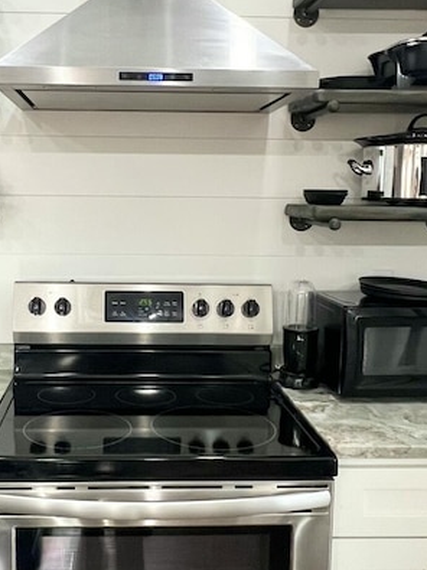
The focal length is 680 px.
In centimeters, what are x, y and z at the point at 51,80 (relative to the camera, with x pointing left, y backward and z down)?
(39, -156, -49)

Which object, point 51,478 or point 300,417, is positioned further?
point 300,417

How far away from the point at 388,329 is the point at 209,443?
636mm

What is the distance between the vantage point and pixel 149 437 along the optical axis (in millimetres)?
1621

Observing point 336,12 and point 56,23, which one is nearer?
point 56,23

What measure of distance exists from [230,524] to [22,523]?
455mm

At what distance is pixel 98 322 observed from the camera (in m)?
1.96

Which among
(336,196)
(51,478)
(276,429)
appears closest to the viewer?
(51,478)

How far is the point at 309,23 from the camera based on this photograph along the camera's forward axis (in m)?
2.14

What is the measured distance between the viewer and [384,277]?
2.18 meters

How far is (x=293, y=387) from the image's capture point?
2004 mm

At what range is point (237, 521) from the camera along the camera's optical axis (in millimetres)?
1511

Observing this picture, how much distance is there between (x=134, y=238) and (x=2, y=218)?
0.43 m

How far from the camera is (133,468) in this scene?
4.82 feet

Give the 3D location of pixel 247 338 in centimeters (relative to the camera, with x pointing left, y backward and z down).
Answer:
(-9, -204, 16)

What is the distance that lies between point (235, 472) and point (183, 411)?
346 millimetres

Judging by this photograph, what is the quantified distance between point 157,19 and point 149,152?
0.50m

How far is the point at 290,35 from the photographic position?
84.7 inches

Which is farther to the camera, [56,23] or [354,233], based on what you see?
[354,233]

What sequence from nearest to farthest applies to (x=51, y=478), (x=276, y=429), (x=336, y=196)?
(x=51, y=478) → (x=276, y=429) → (x=336, y=196)

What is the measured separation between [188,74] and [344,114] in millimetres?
734

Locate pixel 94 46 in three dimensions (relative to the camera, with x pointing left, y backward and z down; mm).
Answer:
(292, -1619, -582)

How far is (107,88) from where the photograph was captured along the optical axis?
63.9 inches
